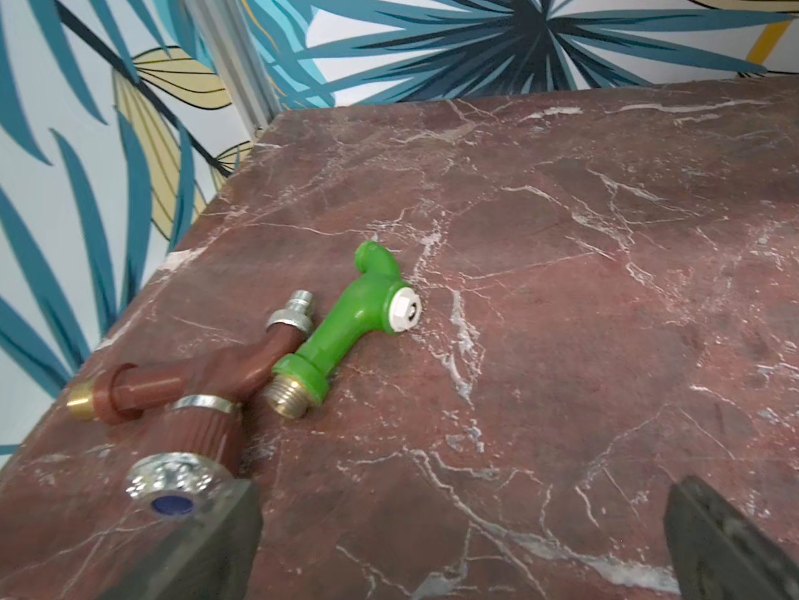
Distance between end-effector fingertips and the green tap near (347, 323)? Around 0.140 m
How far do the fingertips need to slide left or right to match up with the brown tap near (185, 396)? 0.127 m left
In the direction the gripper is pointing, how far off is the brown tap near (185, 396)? Around 0.085 m
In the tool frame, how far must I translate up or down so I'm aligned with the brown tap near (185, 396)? 0.055 m down
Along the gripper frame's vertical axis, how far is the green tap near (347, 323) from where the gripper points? 0.042 m down
